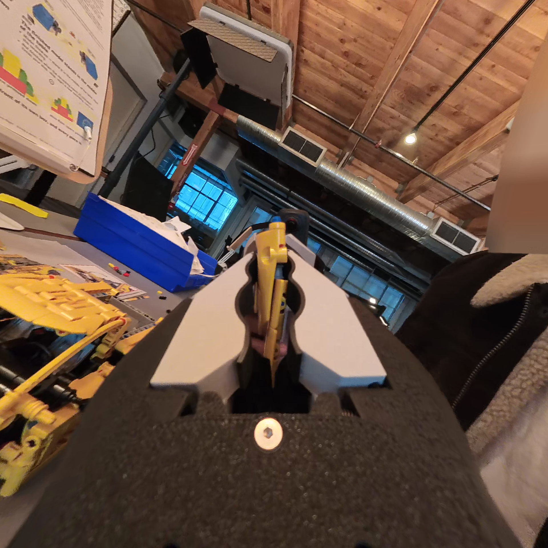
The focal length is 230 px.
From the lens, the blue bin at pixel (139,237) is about 51.3 centimetres away.
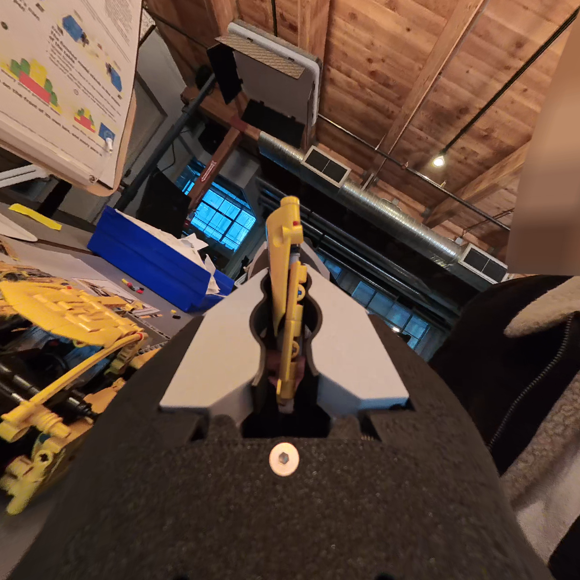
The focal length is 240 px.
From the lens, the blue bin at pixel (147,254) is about 52.2 centimetres away.
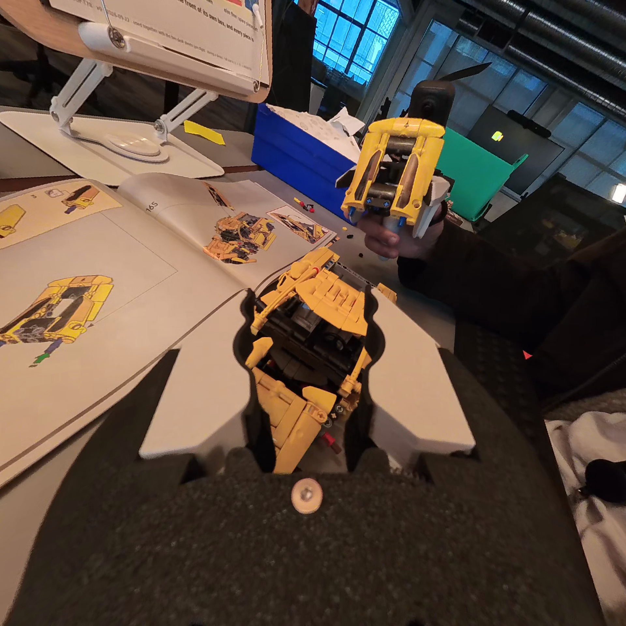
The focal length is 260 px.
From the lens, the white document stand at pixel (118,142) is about 35.5 centimetres away.
